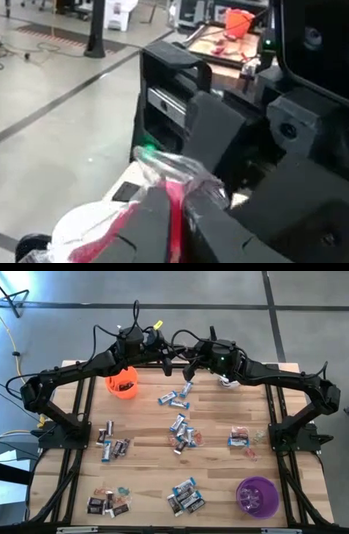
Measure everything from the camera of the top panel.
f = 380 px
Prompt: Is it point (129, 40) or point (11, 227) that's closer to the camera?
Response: Point (11, 227).

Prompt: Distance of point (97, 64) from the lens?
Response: ~407 centimeters.

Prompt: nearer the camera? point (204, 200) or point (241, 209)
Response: Point (204, 200).

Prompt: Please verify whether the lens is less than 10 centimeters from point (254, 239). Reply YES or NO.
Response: YES.

